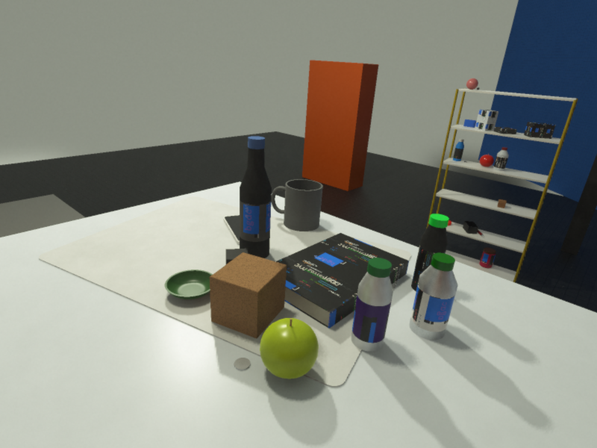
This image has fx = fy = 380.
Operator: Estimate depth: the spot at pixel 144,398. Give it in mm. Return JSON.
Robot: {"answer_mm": 429}
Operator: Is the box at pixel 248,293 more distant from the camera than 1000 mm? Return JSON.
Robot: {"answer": false}
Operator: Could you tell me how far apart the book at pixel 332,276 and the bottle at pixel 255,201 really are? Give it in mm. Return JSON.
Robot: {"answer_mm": 193}
